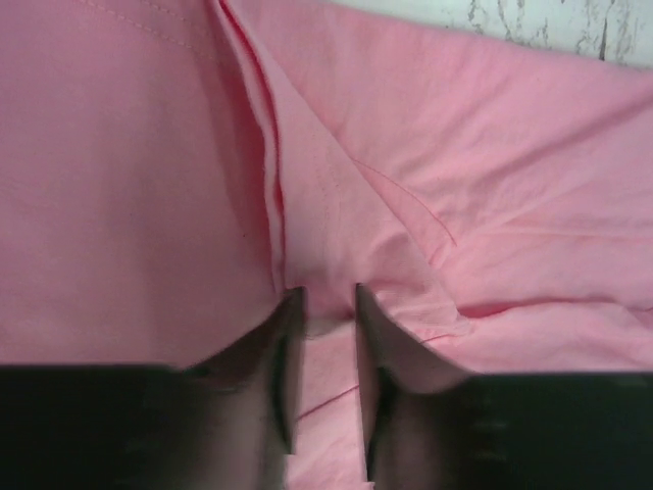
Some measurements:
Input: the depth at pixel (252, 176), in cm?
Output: 14.8 cm
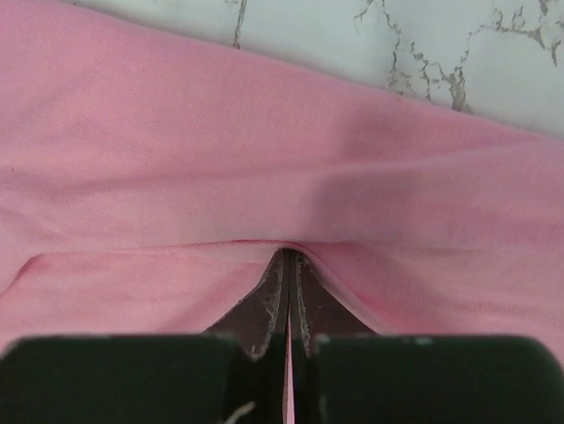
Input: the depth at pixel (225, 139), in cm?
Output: 13.7 cm
